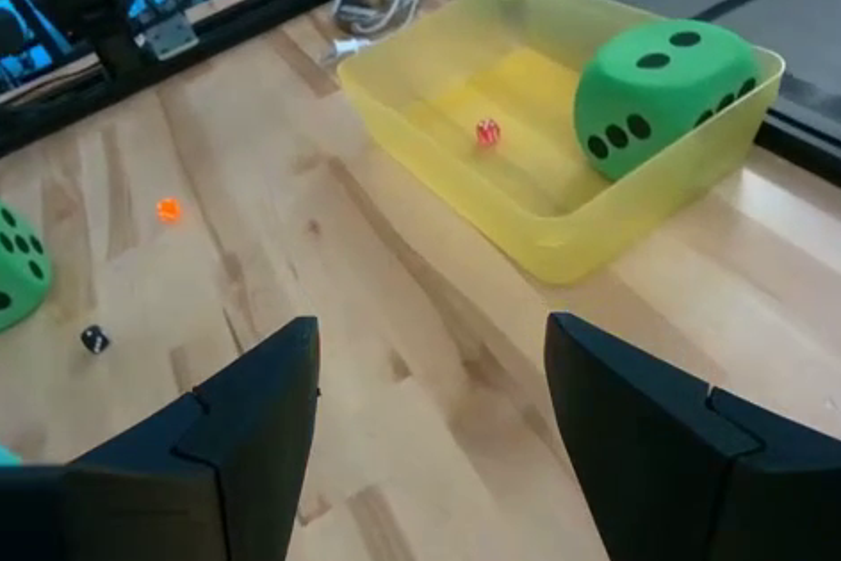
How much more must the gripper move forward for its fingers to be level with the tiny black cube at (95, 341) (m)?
Looks like 0.256 meters.
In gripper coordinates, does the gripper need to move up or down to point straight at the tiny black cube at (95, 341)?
Move the gripper down.
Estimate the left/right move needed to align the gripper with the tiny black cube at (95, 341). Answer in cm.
Around 21.6 centimeters left.
